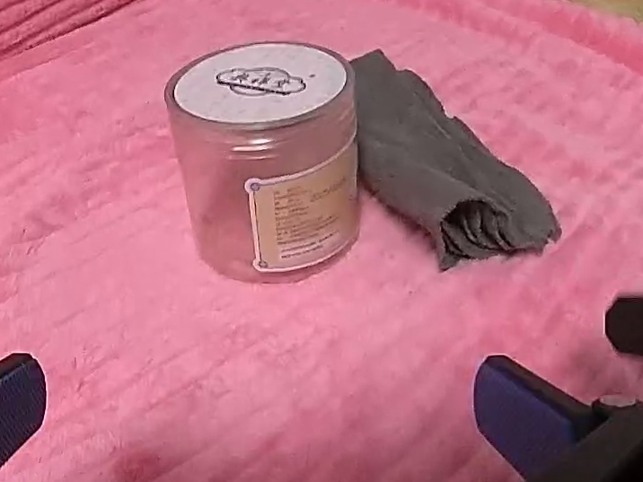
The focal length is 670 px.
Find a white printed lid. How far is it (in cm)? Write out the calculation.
Location: (248, 83)
Opposite edges: (172, 90), (348, 77)
Span in the image = √((348 - 172)² + (90 - 77)²) = 176 px
Physical span ≈ 8.1 cm
Distance = focal length · physical span / span in the image = 670 · 8.1 / 176 = 30.8 cm
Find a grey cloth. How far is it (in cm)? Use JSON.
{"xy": [397, 148], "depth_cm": 34.5}
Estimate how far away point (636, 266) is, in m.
0.28
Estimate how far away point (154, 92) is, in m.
0.48
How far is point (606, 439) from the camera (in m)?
0.08
